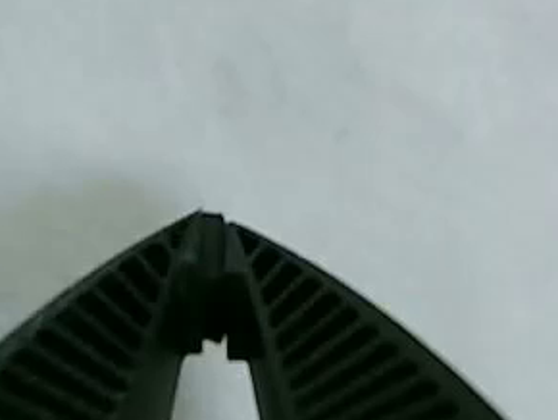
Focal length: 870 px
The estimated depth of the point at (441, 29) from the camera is 15 centimeters.
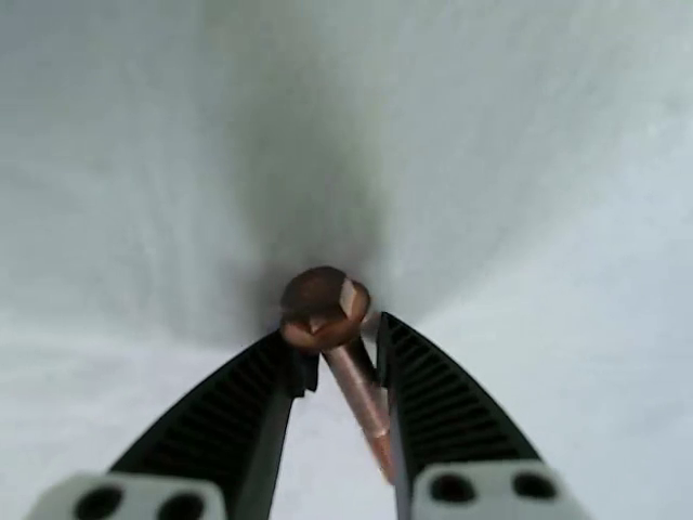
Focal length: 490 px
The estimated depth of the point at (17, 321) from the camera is 12 centimeters.
